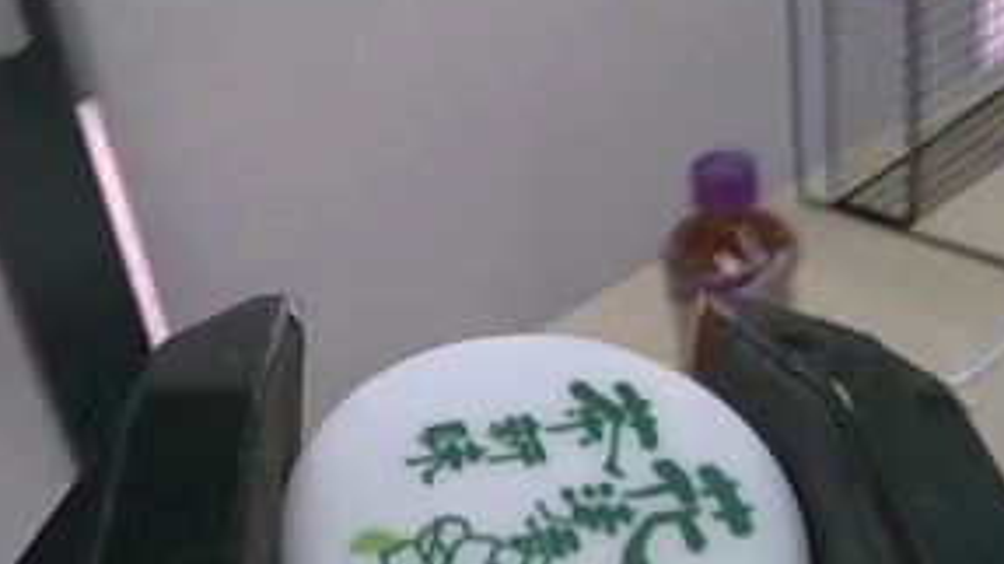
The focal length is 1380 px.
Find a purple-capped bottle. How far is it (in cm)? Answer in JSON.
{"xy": [732, 253], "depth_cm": 59.3}
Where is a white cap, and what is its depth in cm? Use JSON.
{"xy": [543, 551], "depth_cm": 7.5}
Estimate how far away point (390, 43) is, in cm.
85.3
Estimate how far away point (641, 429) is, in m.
0.08
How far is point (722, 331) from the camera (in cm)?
9.2
